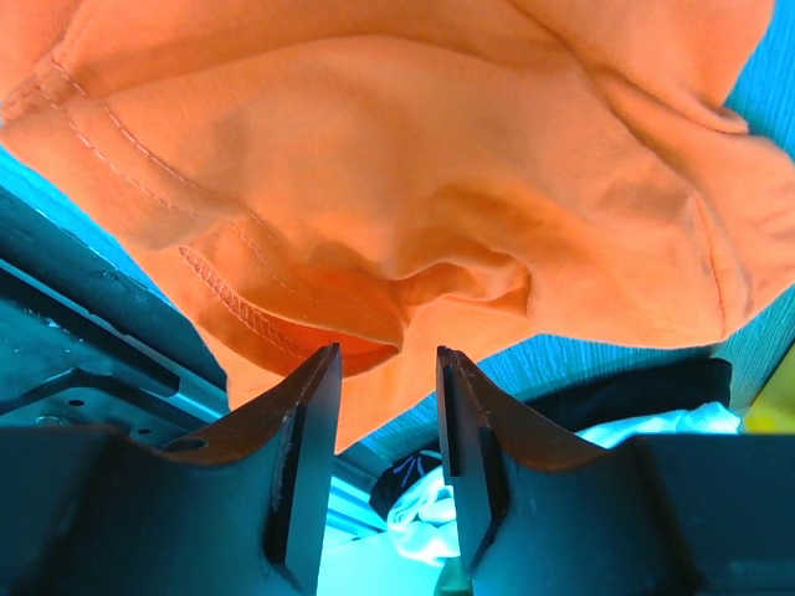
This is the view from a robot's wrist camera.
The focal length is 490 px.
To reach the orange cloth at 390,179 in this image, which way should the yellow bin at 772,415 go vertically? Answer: up
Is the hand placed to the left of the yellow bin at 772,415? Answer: yes
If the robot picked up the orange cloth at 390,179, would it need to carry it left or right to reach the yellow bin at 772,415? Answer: right
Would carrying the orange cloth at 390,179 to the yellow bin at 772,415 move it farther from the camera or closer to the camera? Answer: farther
